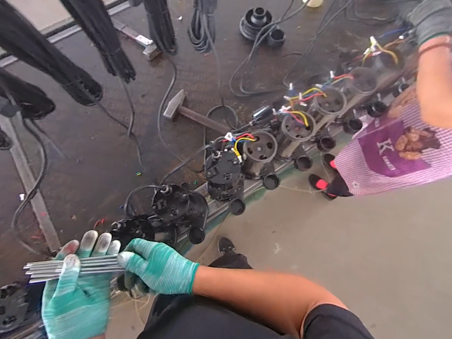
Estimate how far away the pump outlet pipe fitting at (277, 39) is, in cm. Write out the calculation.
Endpoints: (276, 28), (276, 48)
Physical size ~ 8.6 cm
Size in the image = 48 - 28 = 20 px
Focal length ~ 200 px
Distance = focal length * physical size / size in the image = 200 * 8.6 / 20 = 86.0 cm
